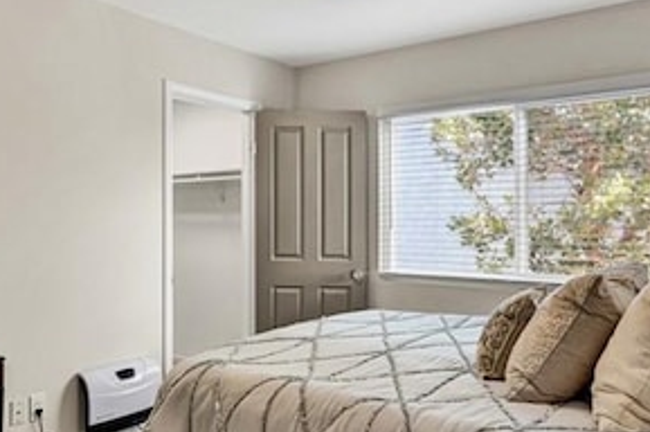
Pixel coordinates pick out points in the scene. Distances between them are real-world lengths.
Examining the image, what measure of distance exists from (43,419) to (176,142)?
8.65 ft

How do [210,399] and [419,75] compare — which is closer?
[210,399]

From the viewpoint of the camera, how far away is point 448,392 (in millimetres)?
1941

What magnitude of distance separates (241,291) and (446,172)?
5.47 feet

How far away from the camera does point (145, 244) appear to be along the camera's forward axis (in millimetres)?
3614

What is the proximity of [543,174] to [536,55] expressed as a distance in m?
0.70

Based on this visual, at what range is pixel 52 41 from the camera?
304cm

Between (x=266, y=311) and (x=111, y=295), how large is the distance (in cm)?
131

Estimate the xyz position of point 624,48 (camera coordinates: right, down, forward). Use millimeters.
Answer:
(1598, -917, 3618)

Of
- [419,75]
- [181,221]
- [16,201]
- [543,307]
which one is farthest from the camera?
[181,221]

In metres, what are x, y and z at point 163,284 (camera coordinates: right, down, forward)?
(-0.99, 0.41, 3.73)

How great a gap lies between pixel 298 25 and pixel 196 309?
7.96 feet

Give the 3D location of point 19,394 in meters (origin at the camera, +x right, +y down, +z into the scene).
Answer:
(-1.47, 0.85, 2.91)

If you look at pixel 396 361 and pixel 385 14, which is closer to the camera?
pixel 396 361

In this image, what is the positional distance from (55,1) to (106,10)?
0.33 meters

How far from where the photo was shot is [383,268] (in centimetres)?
447

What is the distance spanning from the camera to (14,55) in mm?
2859

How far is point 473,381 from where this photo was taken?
2.08m

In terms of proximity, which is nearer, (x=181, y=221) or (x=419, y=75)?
(x=419, y=75)

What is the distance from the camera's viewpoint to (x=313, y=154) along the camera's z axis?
14.6ft

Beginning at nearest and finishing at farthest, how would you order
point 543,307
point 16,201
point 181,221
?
point 543,307
point 16,201
point 181,221

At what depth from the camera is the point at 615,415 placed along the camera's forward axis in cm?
166

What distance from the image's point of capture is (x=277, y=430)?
189 cm
